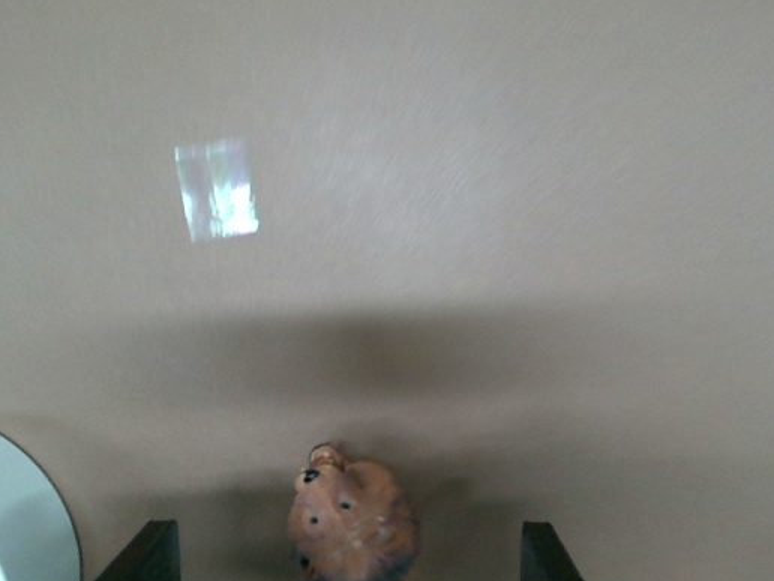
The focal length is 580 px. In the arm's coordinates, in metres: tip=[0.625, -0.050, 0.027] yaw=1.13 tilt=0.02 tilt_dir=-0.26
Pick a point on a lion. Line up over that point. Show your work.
Lion: at (348, 548)
Going straight down, the gripper lands at: (352, 535)
Offset right in the image ≈ 0.001 m
Offset up in the image ≈ 0.010 m (measured in the arm's xy plane; from this camera angle, the point appears below the landing spot)
Image right, in the arm's axes = (cos(yaw), sin(yaw)) = (cos(1.13), sin(1.13)) = (0.427, 0.904)
Image up, in the arm's axes = (-sin(yaw), cos(yaw)) = (-0.904, 0.427)
Move = offset right × image right + offset up × image up = 0.001 × (0.427, 0.904) + 0.010 × (-0.904, 0.427) = (-0.009, 0.005) m
New position = tip + move = (0.625, -0.050) + (-0.009, 0.005) = (0.616, -0.045) m
Distance to move = √((-0.009)² + 0.005²) = 0.010 m
Lined up before moving (within 0.02 m)? 0.010 < 0.02, so yes
